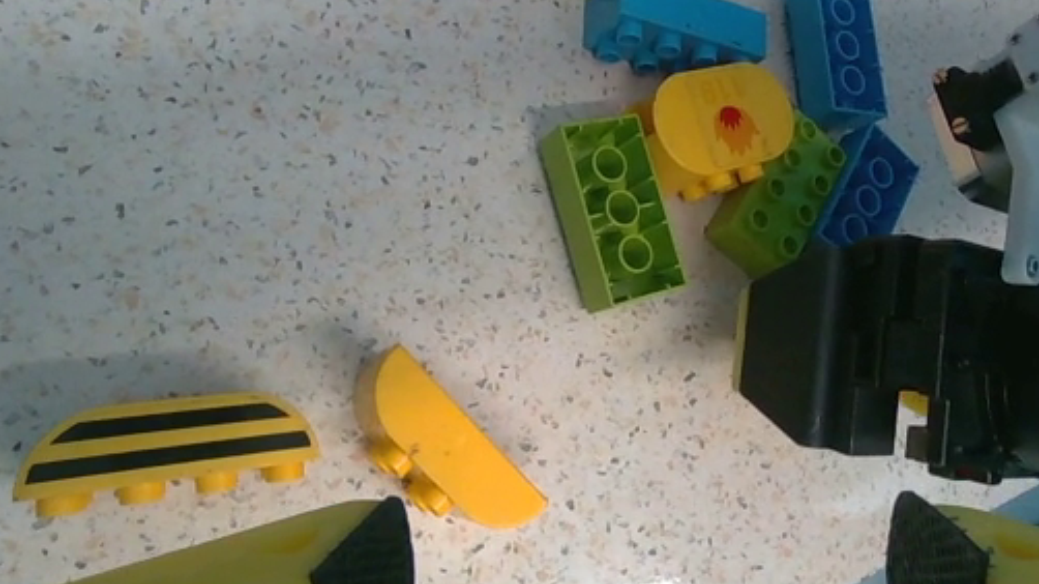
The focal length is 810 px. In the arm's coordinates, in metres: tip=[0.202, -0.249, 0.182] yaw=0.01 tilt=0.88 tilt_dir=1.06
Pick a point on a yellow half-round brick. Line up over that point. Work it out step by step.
Yellow half-round brick: at (452, 448)
Spot straight below the gripper: (354, 492)
Offset right in the picture ≈ 0.018 m
Offset up in the picture ≈ 0.013 m
Picture right, in the arm's axes = (cos(yaw), sin(yaw)) = (cos(0.01), sin(0.01)) = (1.000, 0.010)
Picture up, in the arm's axes = (-sin(yaw), cos(yaw)) = (-0.010, 1.000)
Move = offset right × picture right + offset up × picture up = 0.018 × (1.000, 0.010) + 0.013 × (-0.010, 1.000) = (0.018, 0.013) m
Target = tip + move = (0.202, -0.249) + (0.018, 0.013) = (0.220, -0.236) m
Length of the move = √(0.018² + 0.013²) = 0.022 m
Lined up before moving (within 0.02 m)? 0.022 ≥ 0.02, so no
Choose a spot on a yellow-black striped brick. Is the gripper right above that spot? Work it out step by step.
Yellow-black striped brick: at (166, 448)
Spot straight below the gripper: (354, 492)
Offset right in the picture ≈ -0.051 m
Offset up in the picture ≈ 0.012 m
Picture right, in the arm's axes = (cos(yaw), sin(yaw)) = (cos(0.01), sin(0.01)) = (1.000, 0.010)
Picture up, in the arm's axes = (-sin(yaw), cos(yaw)) = (-0.010, 1.000)
Move = offset right × picture right + offset up × picture up = -0.051 × (1.000, 0.010) + 0.012 × (-0.010, 1.000) = (-0.051, 0.011) m
Target = tip + move = (0.202, -0.249) + (-0.051, 0.011) = (0.151, -0.238) m
Length of the move = √((-0.051)² + 0.011²) = 0.052 m
Lined up (within 0.02 m)? 0.052 ≥ 0.02, so no
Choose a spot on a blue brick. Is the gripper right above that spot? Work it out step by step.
Blue brick: at (675, 19)
Spot straight below the gripper: (354, 492)
Offset right in the picture ≈ 0.089 m
Offset up in the picture ≈ 0.164 m
Picture right, in the arm's axes = (cos(yaw), sin(yaw)) = (cos(0.01), sin(0.01)) = (1.000, 0.010)
Picture up, in the arm's axes = (-sin(yaw), cos(yaw)) = (-0.010, 1.000)
Move = offset right × picture right + offset up × picture up = 0.089 × (1.000, 0.010) + 0.164 × (-0.010, 1.000) = (0.087, 0.165) m
Target = tip + move = (0.202, -0.249) + (0.087, 0.165) = (0.289, -0.084) m
Length of the move = √(0.087² + 0.165²) = 0.187 m
Lined up (within 0.02 m)? 0.187 ≥ 0.02, so no
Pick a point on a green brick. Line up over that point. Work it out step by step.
Green brick: at (615, 206)
Spot straight below the gripper: (354, 492)
Offset right in the picture ≈ 0.075 m
Offset up in the picture ≈ 0.096 m
Picture right, in the arm's axes = (cos(yaw), sin(yaw)) = (cos(0.01), sin(0.01)) = (1.000, 0.010)
Picture up, in the arm's axes = (-sin(yaw), cos(yaw)) = (-0.010, 1.000)
Move = offset right × picture right + offset up × picture up = 0.075 × (1.000, 0.010) + 0.096 × (-0.010, 1.000) = (0.074, 0.097) m
Target = tip + move = (0.202, -0.249) + (0.074, 0.097) = (0.276, -0.152) m
Length of the move = √(0.074² + 0.097²) = 0.122 m
Lined up before moving (within 0.02 m)? 0.122 ≥ 0.02, so no
